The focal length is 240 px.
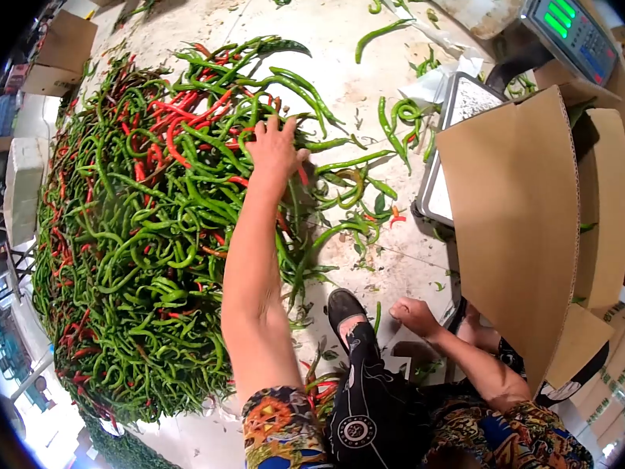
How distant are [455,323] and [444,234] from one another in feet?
0.770

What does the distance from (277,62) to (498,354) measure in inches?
31.94

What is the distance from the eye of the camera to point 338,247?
53.9 centimetres

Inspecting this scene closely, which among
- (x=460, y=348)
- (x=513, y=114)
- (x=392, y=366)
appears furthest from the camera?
(x=392, y=366)

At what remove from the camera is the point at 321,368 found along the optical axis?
0.618m

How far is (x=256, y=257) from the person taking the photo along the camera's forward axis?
28.5cm

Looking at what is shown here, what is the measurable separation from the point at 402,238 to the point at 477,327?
12.12 inches

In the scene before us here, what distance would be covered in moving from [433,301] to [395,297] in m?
0.109

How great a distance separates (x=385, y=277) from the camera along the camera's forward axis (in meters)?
0.546

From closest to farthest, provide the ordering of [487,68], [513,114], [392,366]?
[513,114], [487,68], [392,366]

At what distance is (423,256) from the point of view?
0.527 meters

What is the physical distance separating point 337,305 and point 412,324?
0.183 metres

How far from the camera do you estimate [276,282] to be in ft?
1.002

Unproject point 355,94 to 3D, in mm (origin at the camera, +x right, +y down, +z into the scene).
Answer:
(91, -311, 460)

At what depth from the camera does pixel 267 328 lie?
258 millimetres

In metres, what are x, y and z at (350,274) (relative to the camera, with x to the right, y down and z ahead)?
(0.088, 0.095, 0.551)

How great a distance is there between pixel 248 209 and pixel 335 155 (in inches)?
10.33

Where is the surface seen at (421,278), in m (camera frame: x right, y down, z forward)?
(0.266, 0.108, 0.537)

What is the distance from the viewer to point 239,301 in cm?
26.0

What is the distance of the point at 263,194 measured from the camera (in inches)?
12.77

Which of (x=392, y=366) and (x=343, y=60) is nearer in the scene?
(x=343, y=60)

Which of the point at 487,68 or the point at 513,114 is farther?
the point at 487,68

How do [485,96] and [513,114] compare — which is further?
[485,96]
